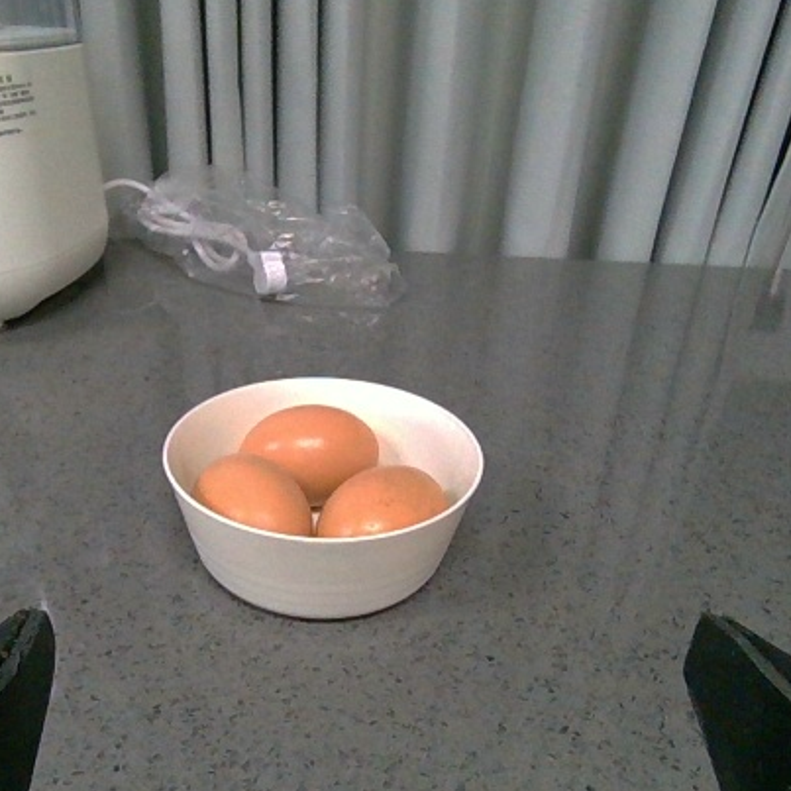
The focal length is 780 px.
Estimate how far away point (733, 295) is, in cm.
58.9
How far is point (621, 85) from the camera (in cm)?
62.4
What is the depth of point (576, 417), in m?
0.418
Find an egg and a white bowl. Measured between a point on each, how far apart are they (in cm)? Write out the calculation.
Egg: pixel (385, 499), depth ≈ 26.5 cm
White bowl: pixel (303, 578), depth ≈ 25.5 cm
Gap across the image ≈ 3.8 cm
Depth gap = 26.5 - 25.5 = 1.0 cm
Total distance = √(gap across the image² + depth gap²) = √(3.8² + 1.0²) = 3.9 cm
